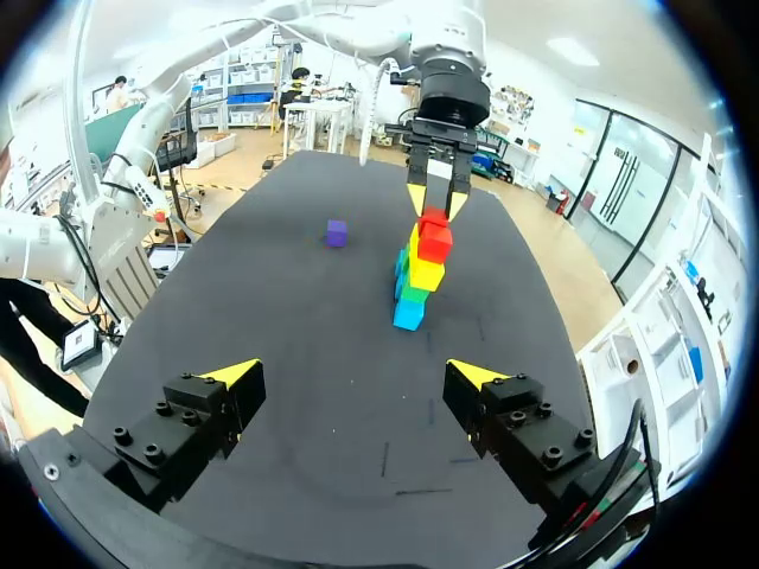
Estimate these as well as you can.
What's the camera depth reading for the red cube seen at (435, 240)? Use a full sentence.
The estimated depth of the red cube seen at (435, 240) from the camera is 249 millimeters.
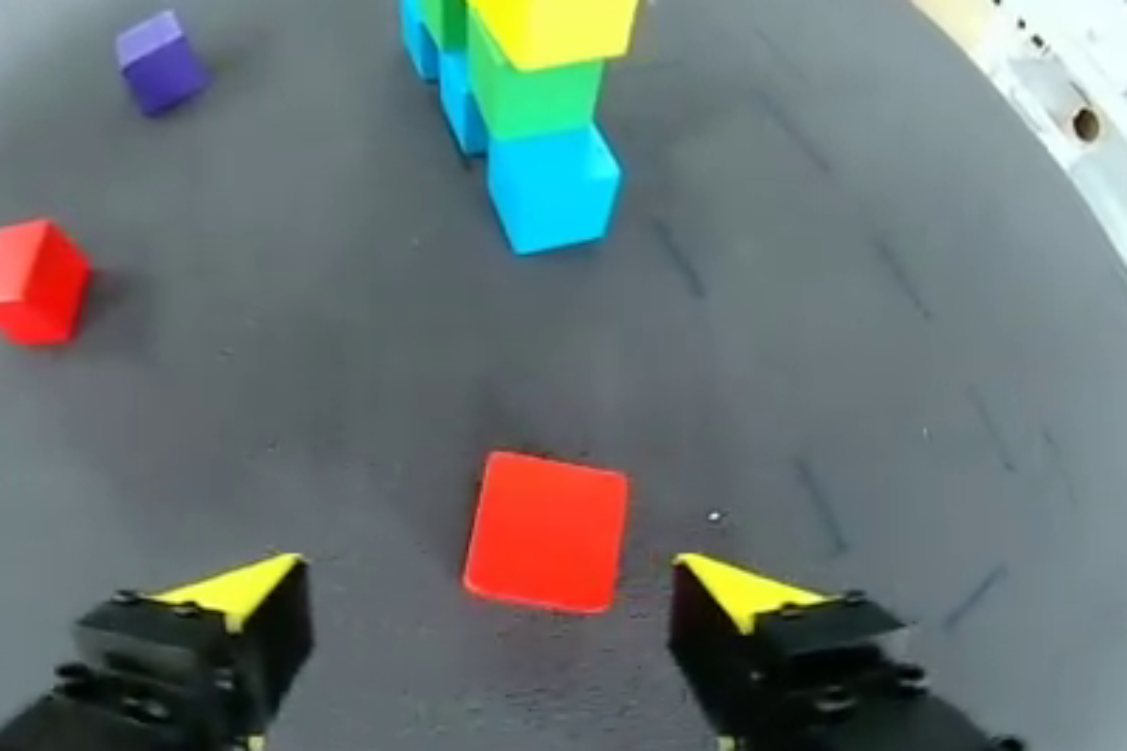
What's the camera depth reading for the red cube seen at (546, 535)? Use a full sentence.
The estimated depth of the red cube seen at (546, 535) from the camera is 116 millimeters.
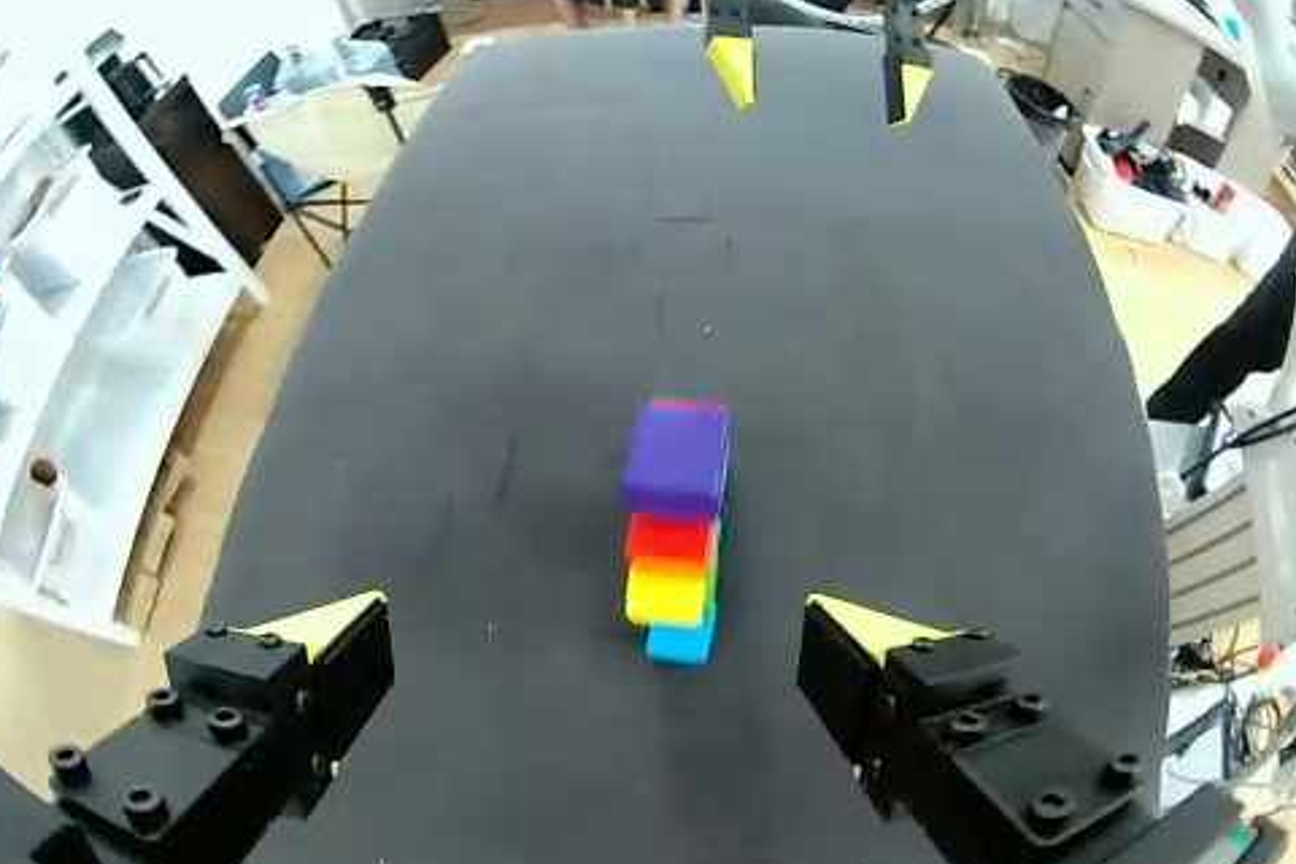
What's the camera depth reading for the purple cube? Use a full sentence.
The estimated depth of the purple cube from the camera is 203 millimeters.
